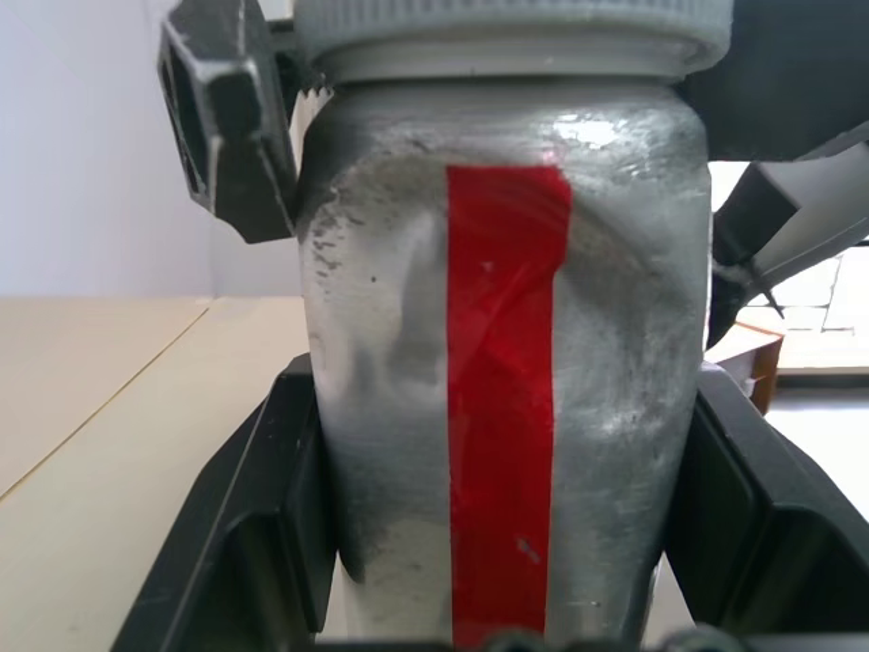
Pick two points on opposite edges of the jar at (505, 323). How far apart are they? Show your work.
Real span ≈ 4.6 cm
Edges: (307, 323), (704, 323)
Span in pixels = 704 - 307 = 397 px
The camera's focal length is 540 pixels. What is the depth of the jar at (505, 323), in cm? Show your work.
Distance = focal length · real span / span in pixels = 540 · 4.6 / 397 = 6.3 cm
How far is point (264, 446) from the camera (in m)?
0.064
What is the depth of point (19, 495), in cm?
27.2
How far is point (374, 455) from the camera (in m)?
0.063
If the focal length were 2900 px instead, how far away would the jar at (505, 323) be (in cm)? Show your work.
Distance = focal length · real span / span in pixels = 2900 · 4.6 / 397 = 33.6 cm
